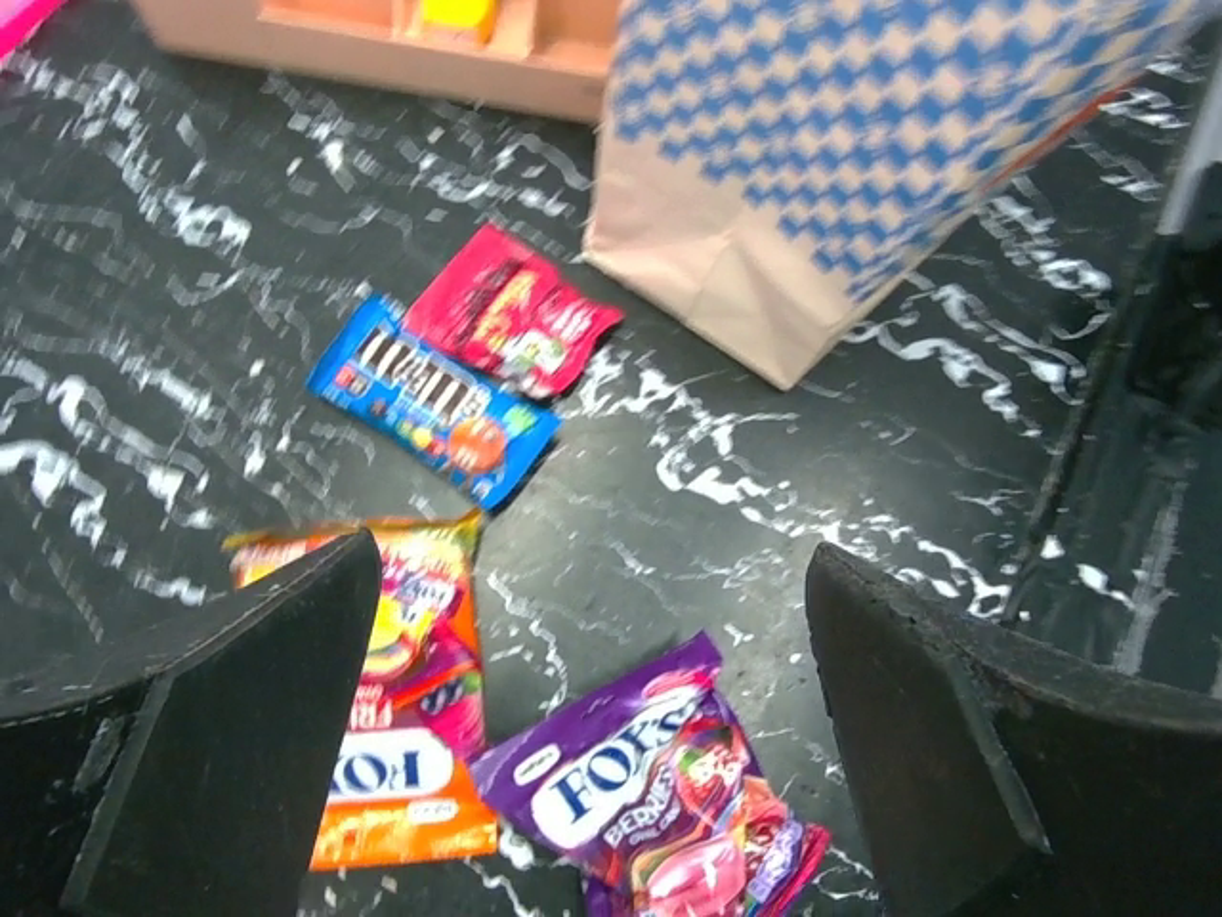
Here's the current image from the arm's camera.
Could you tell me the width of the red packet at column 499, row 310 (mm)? 103
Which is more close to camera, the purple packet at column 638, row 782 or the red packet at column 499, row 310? purple packet
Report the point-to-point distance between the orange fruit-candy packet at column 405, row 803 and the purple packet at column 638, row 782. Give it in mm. 117
